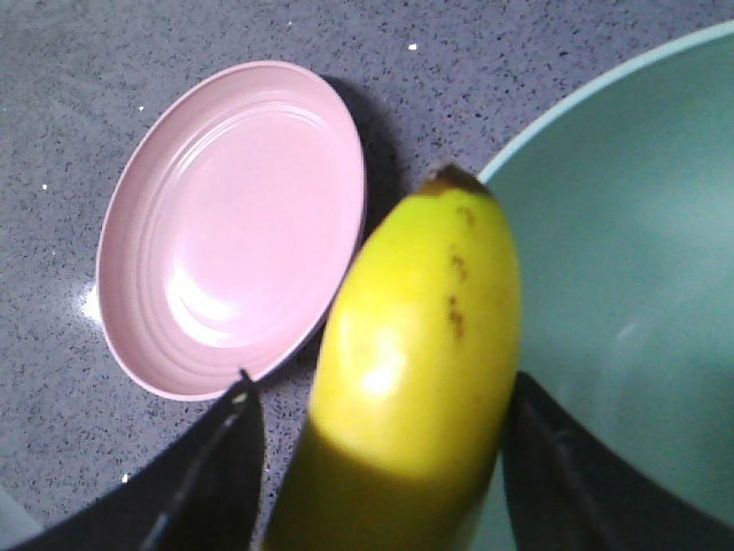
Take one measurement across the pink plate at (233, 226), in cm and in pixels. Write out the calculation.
Physical span ≈ 19.3 cm
Edges: (153, 392), (306, 71)
Span in pixels = √((306 - 153)² + (392 - 71)²) = 356 px
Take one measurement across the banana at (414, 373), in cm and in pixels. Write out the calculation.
Physical span ≈ 3.4 cm
Edges: (322, 347), (508, 401)
Span in pixels = √((508 - 322)² + (401 - 347)²) = 194 px
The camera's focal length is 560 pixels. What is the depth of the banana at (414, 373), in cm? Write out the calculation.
Depth = focal length × physical span / span in pixels = 560 × 3.4 / 194 = 9.8 cm
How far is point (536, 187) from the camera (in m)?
0.176
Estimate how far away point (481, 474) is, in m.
0.096
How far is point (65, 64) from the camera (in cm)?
51.3
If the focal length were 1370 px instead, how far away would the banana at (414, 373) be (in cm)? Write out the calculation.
Depth = focal length × physical span / span in pixels = 1370 × 3.4 / 194 = 24.0 cm
